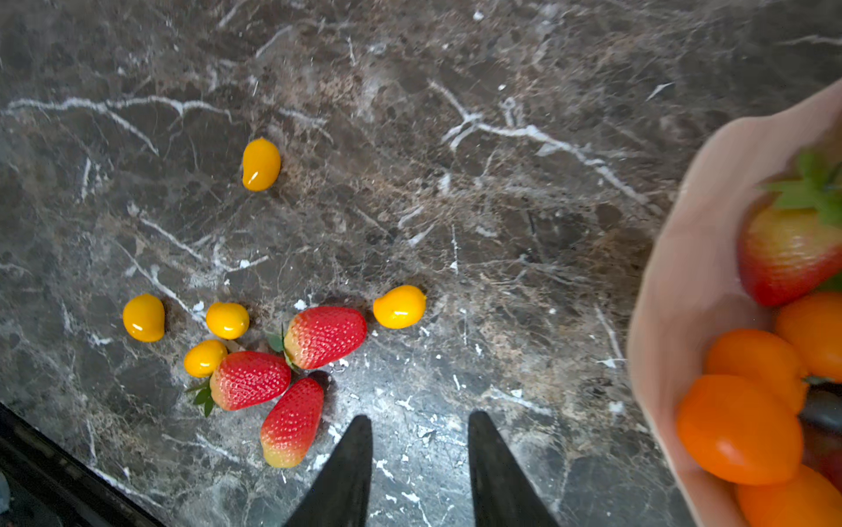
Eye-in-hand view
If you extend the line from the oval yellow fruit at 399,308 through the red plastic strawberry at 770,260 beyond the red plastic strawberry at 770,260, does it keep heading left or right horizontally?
right
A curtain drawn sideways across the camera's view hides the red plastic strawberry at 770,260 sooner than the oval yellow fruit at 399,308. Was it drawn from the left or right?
right
